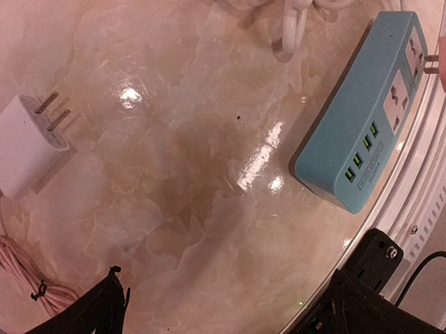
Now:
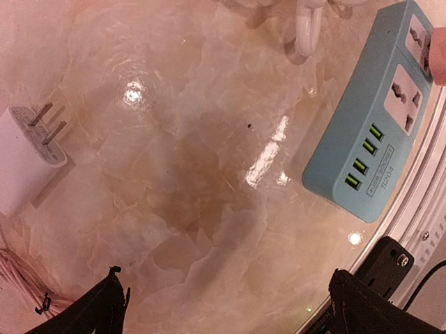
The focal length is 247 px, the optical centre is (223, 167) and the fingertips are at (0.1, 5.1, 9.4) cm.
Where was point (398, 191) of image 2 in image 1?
[384, 184]
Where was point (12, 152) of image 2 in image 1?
[19, 136]
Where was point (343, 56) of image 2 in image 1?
[327, 55]
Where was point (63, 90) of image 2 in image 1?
[67, 82]
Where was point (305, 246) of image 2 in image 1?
[294, 235]
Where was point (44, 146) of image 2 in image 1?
[49, 132]
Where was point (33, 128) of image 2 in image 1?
[39, 115]
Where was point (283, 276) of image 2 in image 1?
[273, 265]
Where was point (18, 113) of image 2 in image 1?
[26, 100]
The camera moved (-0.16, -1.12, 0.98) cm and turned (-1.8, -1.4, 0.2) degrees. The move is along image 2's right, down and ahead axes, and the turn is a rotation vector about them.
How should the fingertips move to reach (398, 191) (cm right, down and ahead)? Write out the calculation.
Match in image 1: (384, 184)
Lens distortion: too large to triangulate
Depth ≈ 16.9 cm
Right of the camera ≈ 14.6 cm
Down from the camera ≈ 2.0 cm
From the fingertips = (right, down, depth) - fingertips = (14.6, 2.0, 16.9) - (0.1, 5.1, 9.4) = (14.5, -3.1, 7.5) cm
Would closing now pinch that exact spot? no
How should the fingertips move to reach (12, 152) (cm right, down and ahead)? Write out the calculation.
Match in image 1: (19, 136)
Lens distortion: too large to triangulate
Depth ≈ 8.5 cm
Right of the camera ≈ -9.9 cm
Down from the camera ≈ -0.7 cm
From the fingertips = (right, down, depth) - fingertips = (-9.9, -0.7, 8.5) - (0.1, 5.1, 9.4) = (-10.0, -5.8, -0.9) cm
Would closing now pinch that exact spot? no
